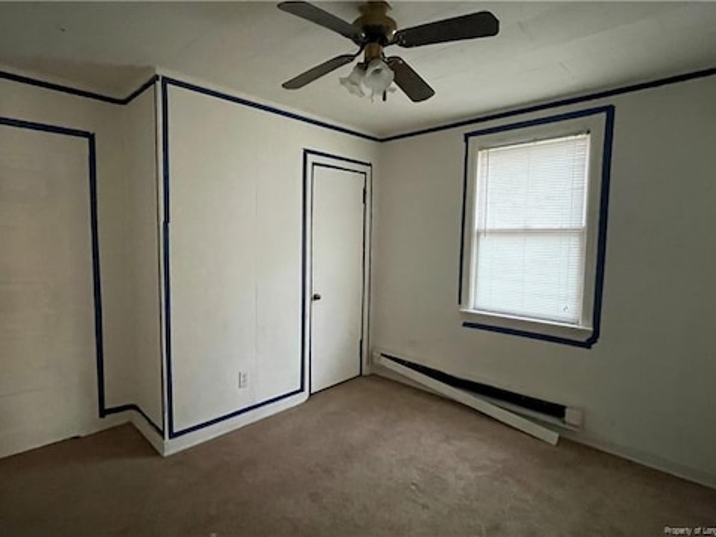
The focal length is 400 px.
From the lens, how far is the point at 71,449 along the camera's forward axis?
2.49 m

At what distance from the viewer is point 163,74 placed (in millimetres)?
2321

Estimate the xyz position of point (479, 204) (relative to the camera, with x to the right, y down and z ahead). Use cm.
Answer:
(96, -51, 323)

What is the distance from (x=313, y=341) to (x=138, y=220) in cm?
165

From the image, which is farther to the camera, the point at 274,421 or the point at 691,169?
the point at 274,421

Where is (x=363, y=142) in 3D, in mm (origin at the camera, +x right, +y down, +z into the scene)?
(50, -1148, 3669)

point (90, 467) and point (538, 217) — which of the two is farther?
point (538, 217)

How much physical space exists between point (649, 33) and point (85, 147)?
10.6 feet

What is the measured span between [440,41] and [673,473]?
275 centimetres

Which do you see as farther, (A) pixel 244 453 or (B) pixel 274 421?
(B) pixel 274 421

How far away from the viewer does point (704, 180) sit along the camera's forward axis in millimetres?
2284

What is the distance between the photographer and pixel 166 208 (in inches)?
94.6

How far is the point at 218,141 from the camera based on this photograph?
2.62 metres

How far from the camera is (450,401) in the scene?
133 inches

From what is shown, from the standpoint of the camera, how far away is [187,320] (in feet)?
8.40

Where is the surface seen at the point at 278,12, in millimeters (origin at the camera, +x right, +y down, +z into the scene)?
(-345, -1108, 1728)

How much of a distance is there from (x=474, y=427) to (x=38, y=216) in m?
3.22

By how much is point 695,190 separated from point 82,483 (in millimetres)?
3781

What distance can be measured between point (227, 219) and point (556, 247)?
229 cm

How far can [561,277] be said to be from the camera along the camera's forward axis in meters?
2.85

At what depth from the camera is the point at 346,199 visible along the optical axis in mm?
3584
